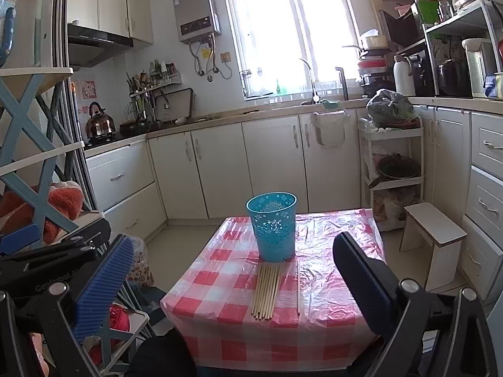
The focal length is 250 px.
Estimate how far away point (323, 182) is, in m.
1.531
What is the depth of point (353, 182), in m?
1.470
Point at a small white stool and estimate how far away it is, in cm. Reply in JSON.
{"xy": [427, 222], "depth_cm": 81.8}
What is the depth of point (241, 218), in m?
0.916
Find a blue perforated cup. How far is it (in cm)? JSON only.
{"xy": [268, 231], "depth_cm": 59.0}
